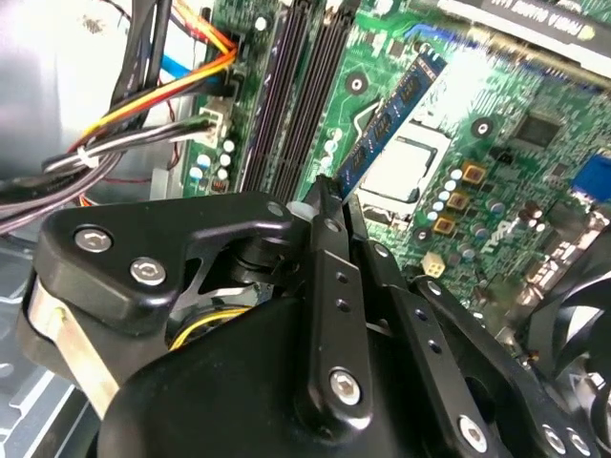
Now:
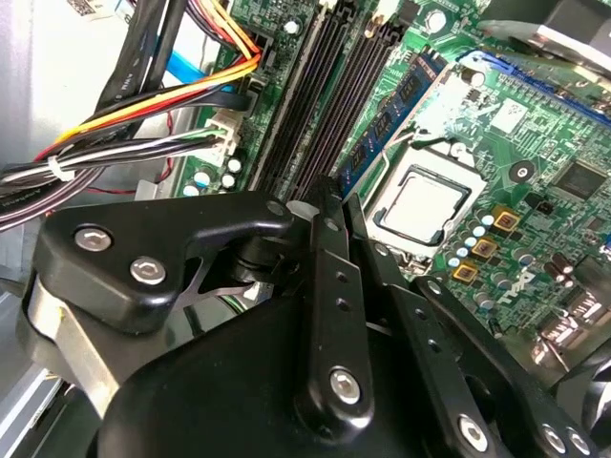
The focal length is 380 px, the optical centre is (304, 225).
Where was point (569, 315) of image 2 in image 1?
[550, 259]
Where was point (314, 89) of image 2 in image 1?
[287, 74]
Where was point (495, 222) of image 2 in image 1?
[463, 176]
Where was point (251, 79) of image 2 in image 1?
[234, 71]
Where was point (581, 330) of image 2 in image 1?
[563, 272]
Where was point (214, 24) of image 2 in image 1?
[194, 28]
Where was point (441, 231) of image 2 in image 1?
[417, 189]
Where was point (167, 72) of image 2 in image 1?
[162, 71]
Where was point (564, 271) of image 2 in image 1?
[535, 216]
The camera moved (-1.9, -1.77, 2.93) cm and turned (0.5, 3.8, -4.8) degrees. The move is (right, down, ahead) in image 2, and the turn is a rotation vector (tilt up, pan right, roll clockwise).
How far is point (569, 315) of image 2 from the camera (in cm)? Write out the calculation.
Same point in image 1: (550, 259)
Lens distortion: small
Corrected for the turn = (550, 259) rotated by (-0.5, -3.8, 4.8) degrees = (512, 280)
Parallax in x = 512 - 569 = -57 px
Pixels from centre = 512 - 304 = 208 px
Depth = (focal length · move right - pixels from centre · move ahead) / parallax = (380 · (-1.9) - 208 · 2.93) / (-57) = (-722 - 609.44) / (-57) = -1331.44 / (-57) = 23.4 cm
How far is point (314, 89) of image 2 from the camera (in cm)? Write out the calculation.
Same point in image 1: (287, 74)
Lens distortion: small
Corrected for the turn = (287, 74) rotated by (-0.5, -3.8, 4.8) degrees = (274, 75)
Parallax in x = 274 - 314 = -40 px
Pixels from centre = 274 - 304 = -30 px
Depth = (focal length · move right - pixels from centre · move ahead) / parallax = (380 · (-1.9) - (-30) · 2.93) / (-40) = (-722 - (-87.9)) / (-40) = -634.1 / (-40) = 15.9 cm
